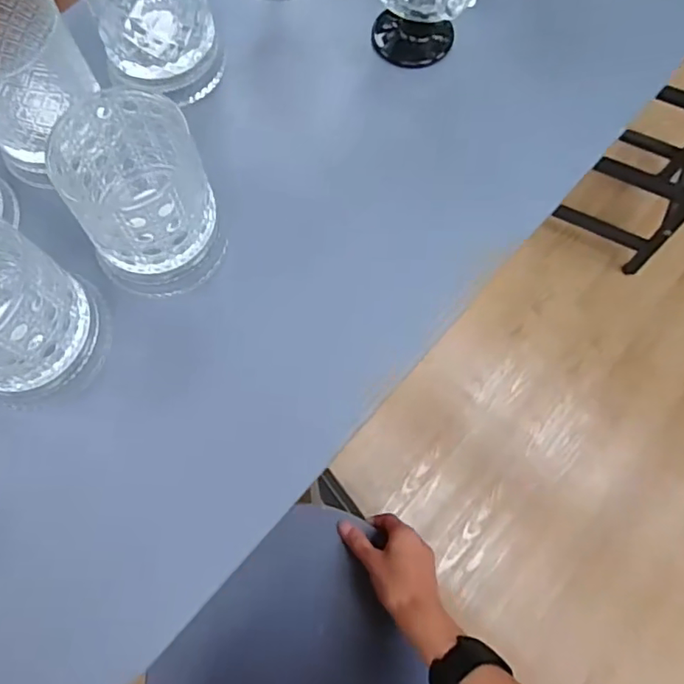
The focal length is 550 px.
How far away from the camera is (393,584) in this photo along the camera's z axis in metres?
0.50

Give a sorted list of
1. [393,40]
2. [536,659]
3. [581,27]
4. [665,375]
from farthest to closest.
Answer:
[665,375], [536,659], [581,27], [393,40]

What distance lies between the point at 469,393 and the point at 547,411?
0.551 feet

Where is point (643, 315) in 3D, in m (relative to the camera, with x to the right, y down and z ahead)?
(0.684, -0.075, 1.369)

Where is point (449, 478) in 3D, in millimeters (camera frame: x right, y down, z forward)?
(216, 281, 1250)

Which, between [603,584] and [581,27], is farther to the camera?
[603,584]

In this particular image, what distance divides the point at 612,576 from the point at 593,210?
83.8 centimetres

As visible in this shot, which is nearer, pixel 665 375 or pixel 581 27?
pixel 581 27

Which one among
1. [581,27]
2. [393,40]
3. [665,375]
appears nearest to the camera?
[393,40]

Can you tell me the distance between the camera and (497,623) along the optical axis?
1191 millimetres

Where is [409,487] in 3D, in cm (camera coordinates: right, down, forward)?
(13.0, 29.8, 123.4)

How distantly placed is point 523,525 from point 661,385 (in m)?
0.45

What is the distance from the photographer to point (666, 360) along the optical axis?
1.36m

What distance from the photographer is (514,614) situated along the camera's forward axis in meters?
1.21

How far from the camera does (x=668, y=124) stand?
133.7cm

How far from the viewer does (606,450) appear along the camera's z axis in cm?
131.8

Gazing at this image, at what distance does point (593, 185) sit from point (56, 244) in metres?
1.39

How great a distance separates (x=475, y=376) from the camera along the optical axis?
1.30m

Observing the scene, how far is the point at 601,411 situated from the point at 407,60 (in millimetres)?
1112

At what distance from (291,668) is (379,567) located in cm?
22.3

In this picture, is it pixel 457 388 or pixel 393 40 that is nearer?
pixel 393 40

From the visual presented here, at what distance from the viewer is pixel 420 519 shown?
1.21 metres

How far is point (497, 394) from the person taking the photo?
1.30 m
